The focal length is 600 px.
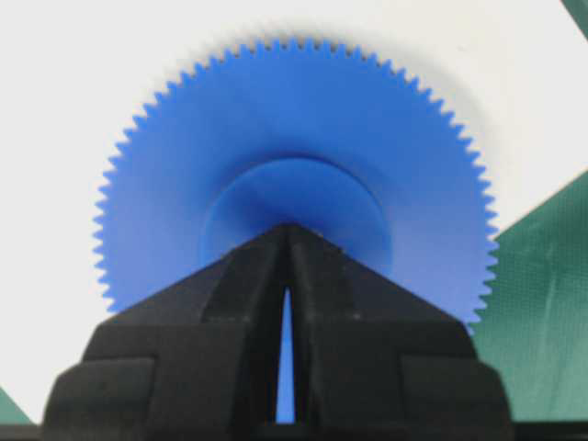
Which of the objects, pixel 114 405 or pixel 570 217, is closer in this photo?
pixel 114 405

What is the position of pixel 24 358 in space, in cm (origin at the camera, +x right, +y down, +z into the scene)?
(-8.5, 4.2, 19.1)

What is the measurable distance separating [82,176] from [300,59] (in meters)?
0.071

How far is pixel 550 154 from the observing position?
0.163m

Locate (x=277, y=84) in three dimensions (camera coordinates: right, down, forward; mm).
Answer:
(-3, -40, 165)

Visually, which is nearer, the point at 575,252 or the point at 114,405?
the point at 114,405

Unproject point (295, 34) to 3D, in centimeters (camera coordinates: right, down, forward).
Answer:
(0.1, -5.1, 15.7)

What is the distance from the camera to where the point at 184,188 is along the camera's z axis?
0.550ft

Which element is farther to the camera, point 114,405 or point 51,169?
point 51,169

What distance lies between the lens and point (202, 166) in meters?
0.167

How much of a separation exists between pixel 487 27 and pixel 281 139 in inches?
2.42

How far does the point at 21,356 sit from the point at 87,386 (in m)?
0.139

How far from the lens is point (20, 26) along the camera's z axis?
0.161m

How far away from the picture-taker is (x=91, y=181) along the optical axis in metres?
0.173

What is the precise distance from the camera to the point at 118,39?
0.159 metres

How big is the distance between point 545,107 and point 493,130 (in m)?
0.014

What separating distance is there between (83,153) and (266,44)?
0.061 meters

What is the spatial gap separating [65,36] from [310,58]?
0.217 ft

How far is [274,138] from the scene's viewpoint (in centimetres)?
16.7

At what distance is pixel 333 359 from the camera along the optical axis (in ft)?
0.244

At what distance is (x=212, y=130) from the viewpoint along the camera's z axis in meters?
0.167
